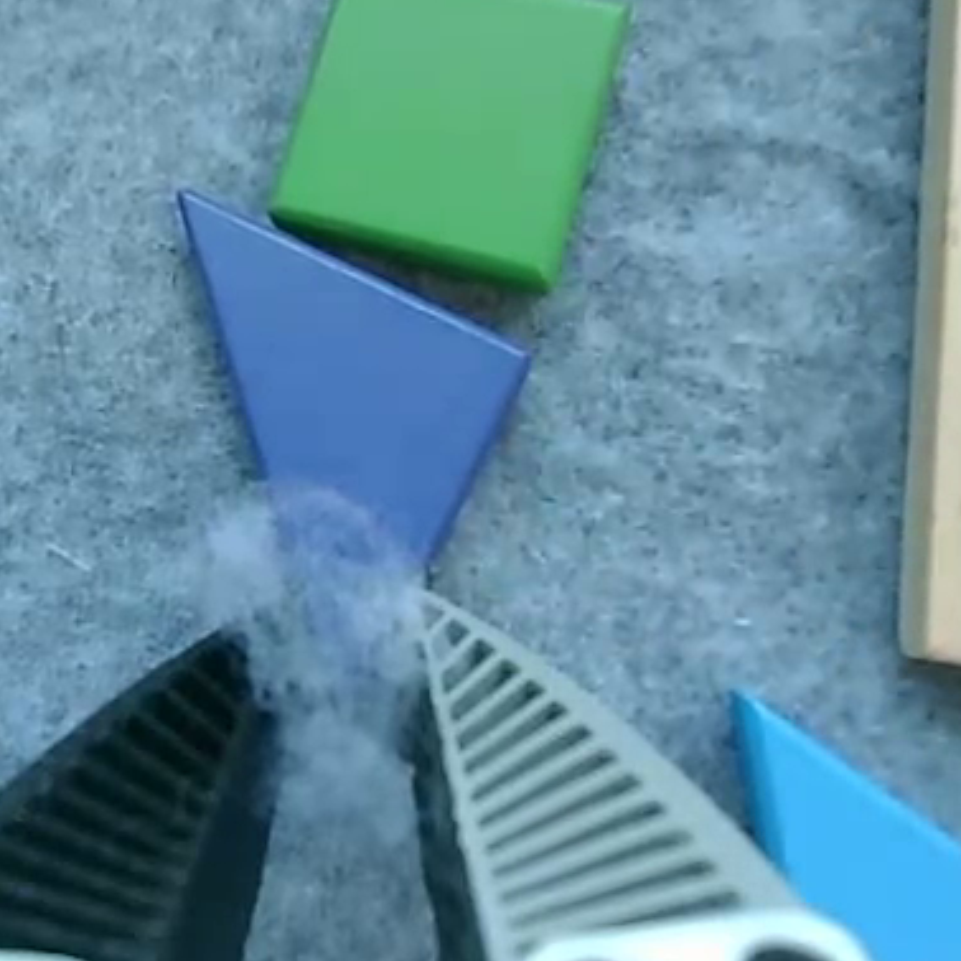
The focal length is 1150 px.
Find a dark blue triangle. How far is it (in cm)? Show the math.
Pixel: (362, 385)
Endpoints: (261, 469), (360, 271)
Apparent size = √((360 - 261)² + (469 - 271)²) = 221 px
Real size ≈ 2.5 cm
Distance from the camera = focal length · real size / apparent size = 1150 · 2.5 / 221 = 13.0 cm
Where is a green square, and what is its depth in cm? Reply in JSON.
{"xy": [448, 108], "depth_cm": 13.3}
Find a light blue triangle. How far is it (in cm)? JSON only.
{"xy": [893, 870], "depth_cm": 11.7}
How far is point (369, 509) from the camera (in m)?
0.13
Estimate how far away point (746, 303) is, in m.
0.14
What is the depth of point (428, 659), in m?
0.11
